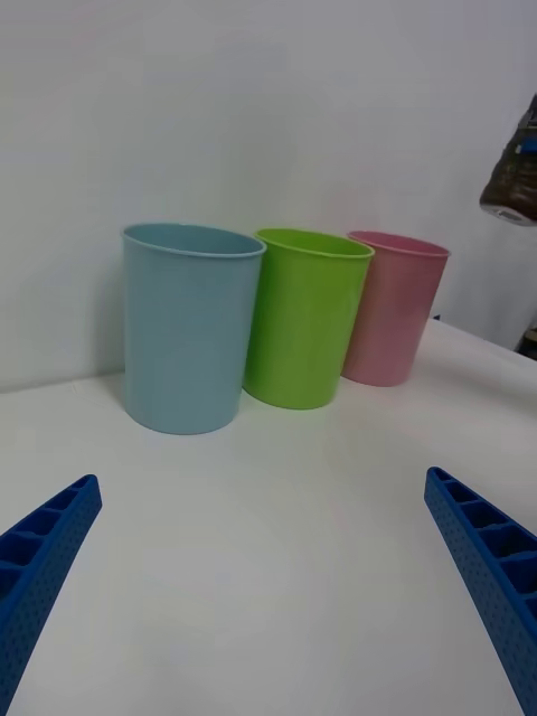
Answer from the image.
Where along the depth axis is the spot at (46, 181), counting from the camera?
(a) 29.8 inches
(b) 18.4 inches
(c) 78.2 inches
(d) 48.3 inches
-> (b)
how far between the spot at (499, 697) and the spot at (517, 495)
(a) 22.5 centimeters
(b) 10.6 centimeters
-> (a)
